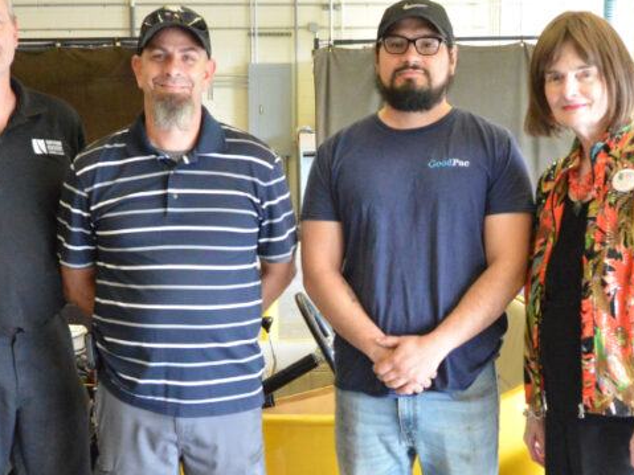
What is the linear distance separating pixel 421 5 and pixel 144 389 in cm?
105

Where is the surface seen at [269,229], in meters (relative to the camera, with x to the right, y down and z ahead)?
(-0.11, -0.02, 2.43)

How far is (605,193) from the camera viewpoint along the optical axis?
2092 millimetres

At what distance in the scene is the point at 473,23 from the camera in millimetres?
10849

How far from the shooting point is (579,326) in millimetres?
2146

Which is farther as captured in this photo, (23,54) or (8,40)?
(23,54)

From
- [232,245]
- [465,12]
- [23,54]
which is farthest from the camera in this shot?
[465,12]

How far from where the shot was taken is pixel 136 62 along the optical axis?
2406mm

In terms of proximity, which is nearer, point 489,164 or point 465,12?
point 489,164

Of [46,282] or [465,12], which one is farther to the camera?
[465,12]

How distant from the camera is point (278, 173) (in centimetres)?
241

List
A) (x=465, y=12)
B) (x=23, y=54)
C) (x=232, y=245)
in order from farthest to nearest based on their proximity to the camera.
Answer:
(x=465, y=12) > (x=23, y=54) > (x=232, y=245)

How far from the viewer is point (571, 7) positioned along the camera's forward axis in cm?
1084

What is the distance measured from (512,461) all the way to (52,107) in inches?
58.1

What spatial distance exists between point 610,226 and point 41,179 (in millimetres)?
1305

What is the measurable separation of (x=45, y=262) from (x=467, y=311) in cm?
99

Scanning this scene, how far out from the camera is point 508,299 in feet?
7.64

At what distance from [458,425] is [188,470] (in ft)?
2.07

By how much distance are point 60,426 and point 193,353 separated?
0.51 meters

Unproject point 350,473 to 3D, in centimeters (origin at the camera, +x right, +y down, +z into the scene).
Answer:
(8, 55, 242)

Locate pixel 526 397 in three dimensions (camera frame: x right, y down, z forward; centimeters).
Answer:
(48, 37, 234)

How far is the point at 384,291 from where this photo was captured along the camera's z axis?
7.69 feet

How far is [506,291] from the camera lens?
2.30 meters
